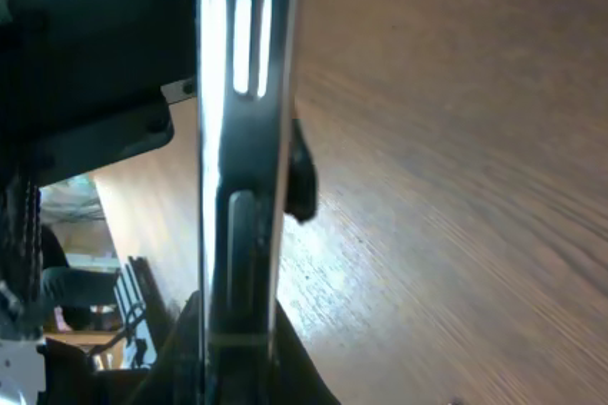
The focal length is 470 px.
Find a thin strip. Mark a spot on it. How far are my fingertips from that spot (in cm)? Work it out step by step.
Where the fingertips would meet: at (243, 316), depth ≈ 9.5 cm
Thin strip: at (238, 105), depth ≈ 5.4 cm
Ahead = object depth - fingertip depth = 5.4 - 9.5 = -4.1 cm
Right of the fingertips ≈ -0.1 cm
Down from the fingertips ≈ -4.0 cm
Straight-line distance = sqrt(ahead^2 + right^2 + down^2) = sqrt((-4.1)^2 + (-0.1)^2 + (-4.0)^2) = 5.7 cm
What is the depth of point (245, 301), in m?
0.064
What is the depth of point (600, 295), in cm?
21.1
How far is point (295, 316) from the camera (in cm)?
37.0
